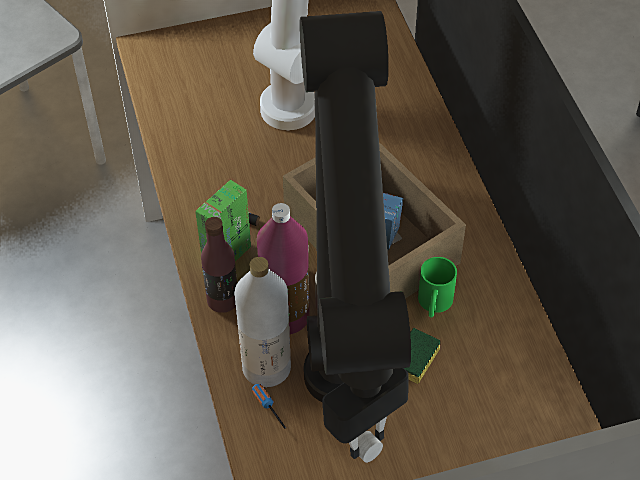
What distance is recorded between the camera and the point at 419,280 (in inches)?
90.30

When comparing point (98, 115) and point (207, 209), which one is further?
point (98, 115)

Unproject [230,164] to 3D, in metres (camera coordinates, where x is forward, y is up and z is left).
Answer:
(2.512, 0.155, 0.183)

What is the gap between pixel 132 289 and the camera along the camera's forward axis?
313.5 centimetres

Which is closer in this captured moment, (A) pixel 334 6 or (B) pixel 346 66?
(B) pixel 346 66

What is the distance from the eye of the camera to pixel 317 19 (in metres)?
1.538

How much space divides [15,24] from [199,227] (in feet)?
3.640

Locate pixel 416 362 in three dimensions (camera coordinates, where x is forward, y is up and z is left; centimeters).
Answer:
(218.7, -21.8, -17.2)

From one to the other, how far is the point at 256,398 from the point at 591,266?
2.156 ft

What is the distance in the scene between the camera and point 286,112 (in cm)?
255.2

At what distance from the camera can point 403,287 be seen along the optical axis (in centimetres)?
227.1

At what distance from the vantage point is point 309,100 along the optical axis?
2.573 meters

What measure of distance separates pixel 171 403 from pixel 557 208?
109.5 cm

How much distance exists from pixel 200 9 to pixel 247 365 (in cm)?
95.8

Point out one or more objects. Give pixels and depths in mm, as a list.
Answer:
- sponge [421,354]: 2197 mm
- mug [437,285]: 2220 mm

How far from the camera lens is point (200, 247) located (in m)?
2.302

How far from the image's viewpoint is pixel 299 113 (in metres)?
2.550
